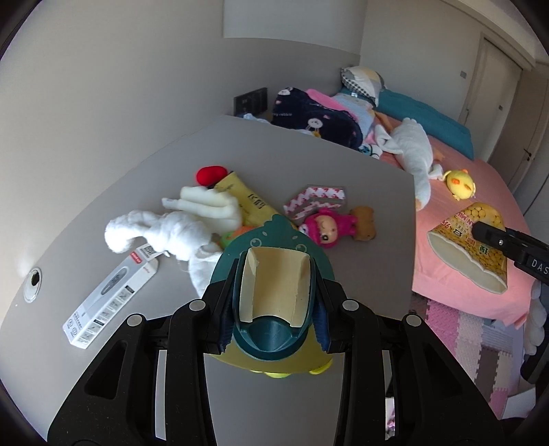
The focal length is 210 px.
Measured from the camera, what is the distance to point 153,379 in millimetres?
51

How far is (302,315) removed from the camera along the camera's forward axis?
8.5cm

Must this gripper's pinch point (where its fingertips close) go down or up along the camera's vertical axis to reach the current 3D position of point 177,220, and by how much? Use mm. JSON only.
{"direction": "up", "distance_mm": 33}

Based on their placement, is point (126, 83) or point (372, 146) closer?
point (126, 83)

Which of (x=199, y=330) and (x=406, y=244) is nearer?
(x=199, y=330)

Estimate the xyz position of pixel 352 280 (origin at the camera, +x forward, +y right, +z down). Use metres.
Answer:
(0.215, 0.085, 0.068)

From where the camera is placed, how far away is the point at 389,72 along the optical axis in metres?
1.93

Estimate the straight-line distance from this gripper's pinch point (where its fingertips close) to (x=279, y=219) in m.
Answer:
0.04

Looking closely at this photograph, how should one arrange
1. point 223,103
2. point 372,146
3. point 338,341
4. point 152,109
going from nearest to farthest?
point 338,341 → point 152,109 → point 223,103 → point 372,146

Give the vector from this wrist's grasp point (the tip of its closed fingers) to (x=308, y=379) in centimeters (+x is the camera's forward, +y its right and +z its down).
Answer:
(1.4, 3.0, 10.7)

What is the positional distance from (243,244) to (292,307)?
63 millimetres

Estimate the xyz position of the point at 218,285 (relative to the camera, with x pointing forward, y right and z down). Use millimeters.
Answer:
(91, -26, 31)

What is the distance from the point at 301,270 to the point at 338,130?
568 mm

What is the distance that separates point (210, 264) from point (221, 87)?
1.507ft

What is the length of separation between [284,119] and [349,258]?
1.711 feet

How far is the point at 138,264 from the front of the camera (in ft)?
0.59

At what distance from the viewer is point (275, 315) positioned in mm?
84

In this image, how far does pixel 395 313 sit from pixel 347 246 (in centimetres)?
10.0

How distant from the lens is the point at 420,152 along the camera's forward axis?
2.678 ft

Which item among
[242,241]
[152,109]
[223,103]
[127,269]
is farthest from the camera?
[223,103]

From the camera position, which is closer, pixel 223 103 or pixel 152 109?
pixel 152 109

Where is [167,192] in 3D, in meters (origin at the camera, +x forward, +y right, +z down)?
(0.289, -0.162, -0.039)

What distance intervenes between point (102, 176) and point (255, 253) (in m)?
0.35

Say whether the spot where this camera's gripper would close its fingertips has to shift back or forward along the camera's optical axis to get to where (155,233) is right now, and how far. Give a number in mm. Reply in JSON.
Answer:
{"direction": "forward", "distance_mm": 53}

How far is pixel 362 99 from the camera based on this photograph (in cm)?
137.7

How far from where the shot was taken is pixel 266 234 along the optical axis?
14.3cm

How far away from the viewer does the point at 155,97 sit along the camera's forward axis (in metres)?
0.30
